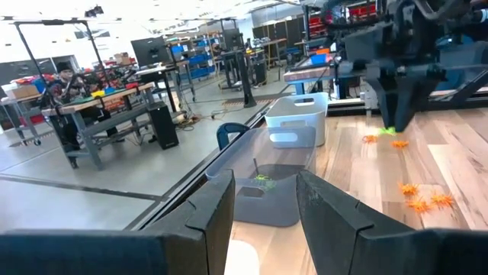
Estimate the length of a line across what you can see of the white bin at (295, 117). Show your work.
True span ≈ 14.4 cm
Edge pixels: (266, 114), (324, 119)
Apparent span = √((324 − 266)² + (119 − 114)²) = 58 px
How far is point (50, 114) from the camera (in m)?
3.013
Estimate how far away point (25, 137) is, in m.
4.590
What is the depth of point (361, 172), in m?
0.435
